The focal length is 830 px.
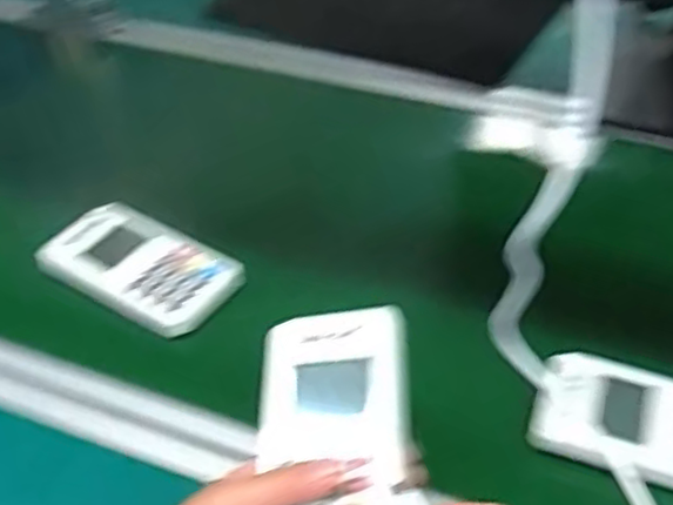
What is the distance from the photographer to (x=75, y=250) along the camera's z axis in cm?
63.5

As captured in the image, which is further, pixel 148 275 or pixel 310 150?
pixel 310 150

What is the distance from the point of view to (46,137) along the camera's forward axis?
1.04 metres

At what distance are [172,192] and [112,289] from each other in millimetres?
437

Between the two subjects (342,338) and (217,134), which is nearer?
(342,338)

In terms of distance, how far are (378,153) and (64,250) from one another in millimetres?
371

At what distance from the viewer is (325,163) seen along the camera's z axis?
91.7 centimetres

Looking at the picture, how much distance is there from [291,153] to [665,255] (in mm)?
413

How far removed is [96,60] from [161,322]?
1.627 ft

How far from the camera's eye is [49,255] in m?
0.62

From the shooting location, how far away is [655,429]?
49.7cm

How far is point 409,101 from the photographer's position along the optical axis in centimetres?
84.5

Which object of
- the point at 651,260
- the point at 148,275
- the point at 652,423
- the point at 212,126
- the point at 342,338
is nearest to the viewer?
the point at 342,338

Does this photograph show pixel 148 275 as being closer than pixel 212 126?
Yes

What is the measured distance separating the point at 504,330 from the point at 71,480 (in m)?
0.34

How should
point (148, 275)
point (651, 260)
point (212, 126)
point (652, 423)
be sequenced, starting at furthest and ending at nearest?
point (212, 126), point (651, 260), point (148, 275), point (652, 423)

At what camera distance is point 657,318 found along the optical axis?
86.8 centimetres

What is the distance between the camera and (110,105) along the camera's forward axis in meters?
1.00

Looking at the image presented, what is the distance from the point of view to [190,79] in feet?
3.12

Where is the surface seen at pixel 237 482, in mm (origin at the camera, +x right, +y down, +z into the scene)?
(-49, 114, 406)

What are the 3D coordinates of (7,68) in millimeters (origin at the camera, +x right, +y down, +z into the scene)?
(-402, -224, 1012)

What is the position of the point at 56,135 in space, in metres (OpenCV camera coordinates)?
(-0.349, -0.146, 1.033)

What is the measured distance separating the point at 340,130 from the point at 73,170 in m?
0.37
